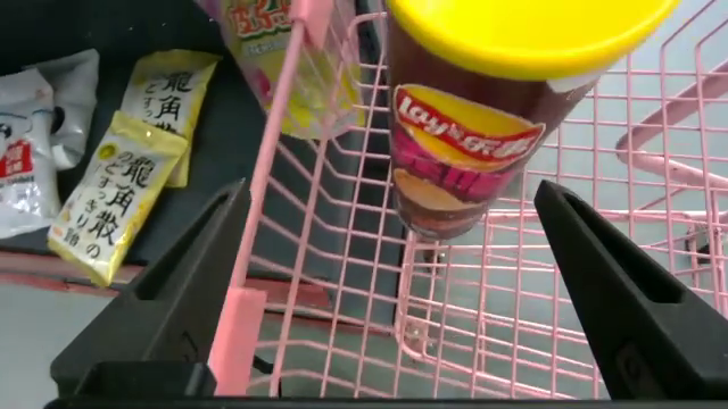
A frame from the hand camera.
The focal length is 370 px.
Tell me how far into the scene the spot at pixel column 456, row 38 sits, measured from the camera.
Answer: 7.6 cm
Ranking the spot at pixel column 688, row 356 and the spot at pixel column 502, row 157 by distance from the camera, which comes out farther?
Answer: the spot at pixel column 502, row 157
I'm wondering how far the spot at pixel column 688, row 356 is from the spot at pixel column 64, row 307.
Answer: 130.6 cm
